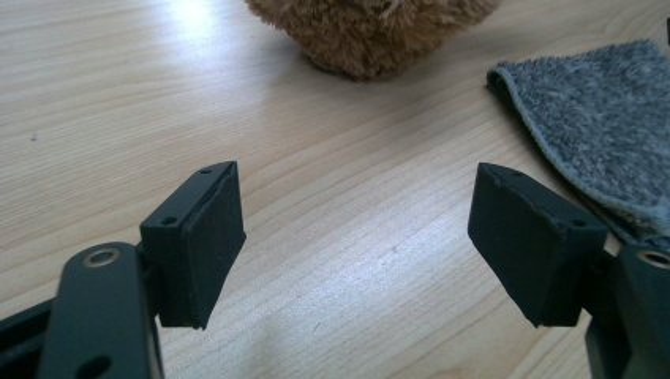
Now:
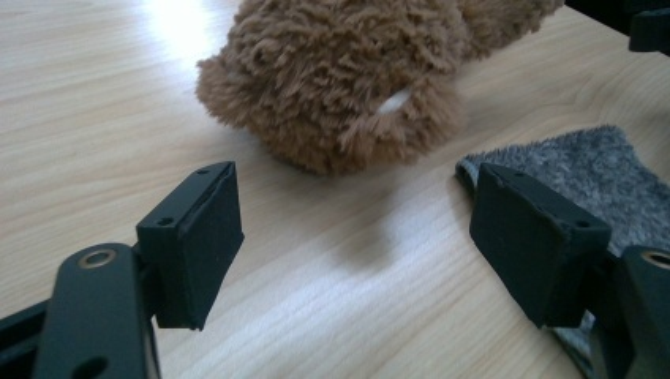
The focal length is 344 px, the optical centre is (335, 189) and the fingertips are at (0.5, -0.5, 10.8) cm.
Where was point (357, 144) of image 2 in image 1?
[399, 18]
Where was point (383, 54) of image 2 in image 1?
out of view
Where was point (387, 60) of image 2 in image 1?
out of view
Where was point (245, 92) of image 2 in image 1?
out of view
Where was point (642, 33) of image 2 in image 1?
out of view
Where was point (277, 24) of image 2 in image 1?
out of view
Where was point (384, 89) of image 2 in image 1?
out of view
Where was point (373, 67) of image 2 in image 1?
out of view
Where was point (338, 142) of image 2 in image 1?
[380, 20]
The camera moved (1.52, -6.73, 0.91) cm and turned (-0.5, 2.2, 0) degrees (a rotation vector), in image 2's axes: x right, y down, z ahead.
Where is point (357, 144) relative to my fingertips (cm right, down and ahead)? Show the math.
In image 1: (399, 18)
Lens distortion: small
With the camera's turn undone = (399, 18) rotated by (0.5, -2.2, 0) degrees = (386, 15)
Parallax in y = 15 - 144 = -129 px
Pixels from centre = 15 - 189 = -174 px
Depth = (focal length * move down - pixels from centre * move ahead) / parallax = (344 * (-6.73) - (-174) * 0.91) / (-129) = (-2315.12 - (-158.34)) / (-129) = -2156.78 / (-129) = 16.7 cm
Right of the camera = (x - centre x) * depth / focal length = (357 - 335) * 16.7 / 344 = 1.1 cm
Down from the camera = (y - centre y) * depth / focal length = (144 - 189) * 16.7 / 344 = -2.2 cm
From the fingertips = (right, down, depth) - fingertips = (1.1, -2.2, 16.7) - (0.5, -0.5, 10.8) = (0.6, -1.7, 5.9) cm
Is that point where the fingertips would close? no
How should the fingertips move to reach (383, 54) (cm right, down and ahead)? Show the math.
In image 1: out of view, so can't triangulate
Depth ≈ 15.9 cm
Right of the camera = (x - centre x) * depth / focal length = (383 - 335) * 15.9 / 344 = 2.2 cm
Down from the camera = (y - centre y) * depth / focal length = (54 - 189) * 15.9 / 344 = -6.2 cm
From the fingertips = (right, down, depth) - fingertips = (2.2, -6.2, 15.9) - (0.5, -0.5, 10.8) = (1.7, -5.7, 5.1) cm
Is that point where the fingertips would close? no
